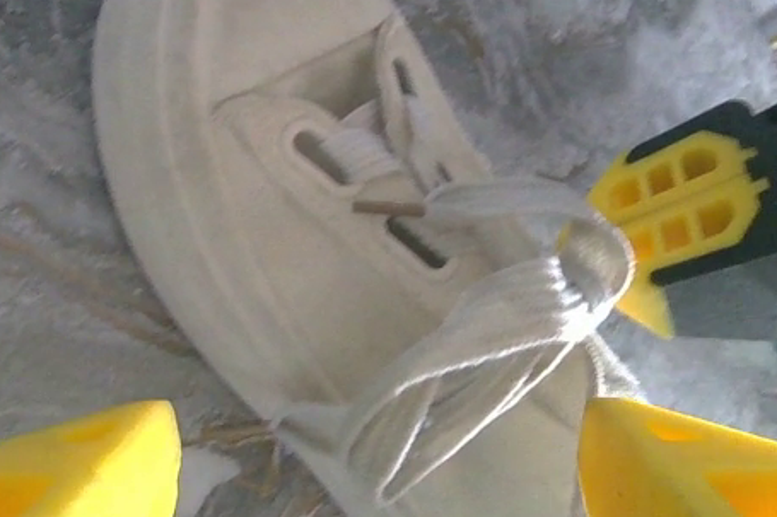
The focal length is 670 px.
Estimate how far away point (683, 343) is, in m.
0.338
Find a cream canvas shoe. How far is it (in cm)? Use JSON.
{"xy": [320, 227], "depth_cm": 16.0}
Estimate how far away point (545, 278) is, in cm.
14.5
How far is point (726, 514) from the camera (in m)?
0.061
